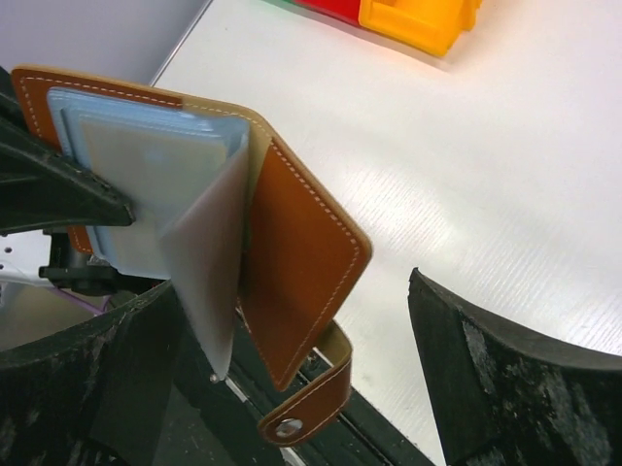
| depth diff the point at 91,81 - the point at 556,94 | -255 mm. |
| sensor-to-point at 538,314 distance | 354 mm. |
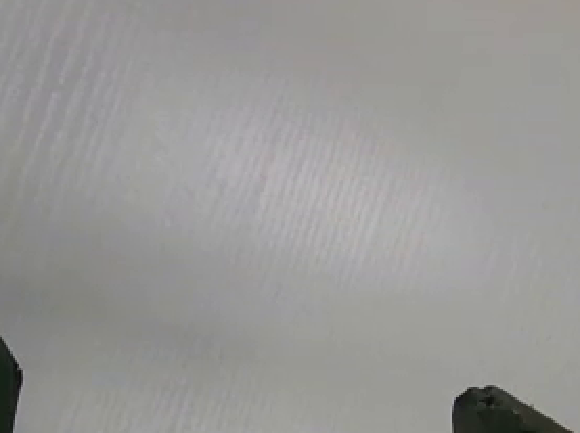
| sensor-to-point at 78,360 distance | 246 mm. |
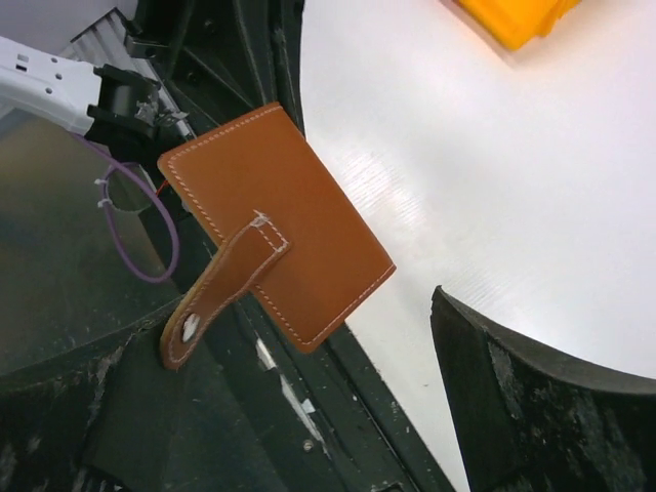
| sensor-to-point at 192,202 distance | 171 mm. |
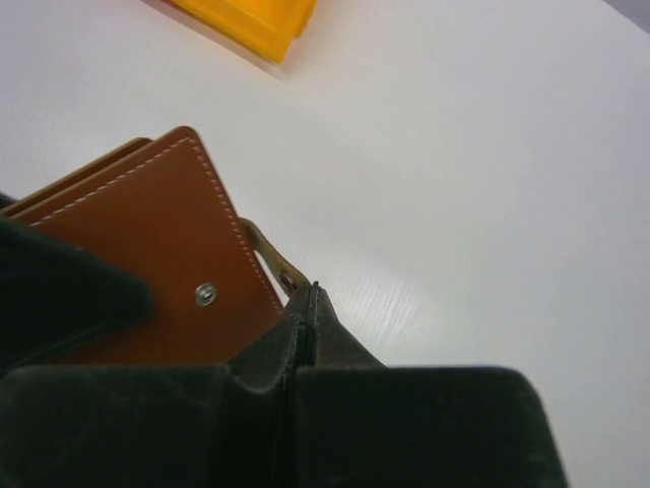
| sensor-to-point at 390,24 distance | 456 mm. |
